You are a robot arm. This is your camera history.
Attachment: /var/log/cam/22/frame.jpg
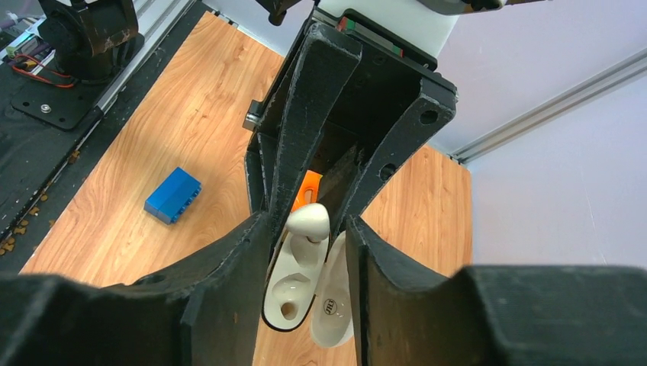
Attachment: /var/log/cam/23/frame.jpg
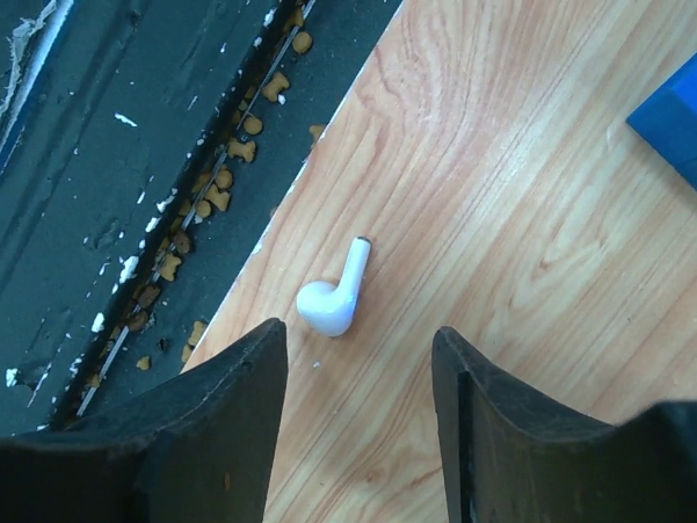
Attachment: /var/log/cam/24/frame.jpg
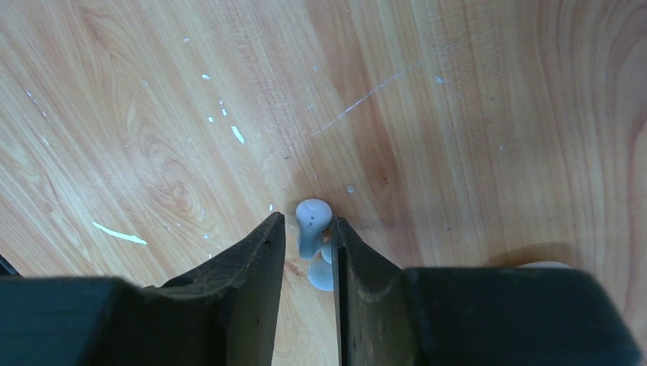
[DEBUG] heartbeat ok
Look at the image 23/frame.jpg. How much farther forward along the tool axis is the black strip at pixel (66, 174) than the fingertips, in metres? Around 0.06 m to go.
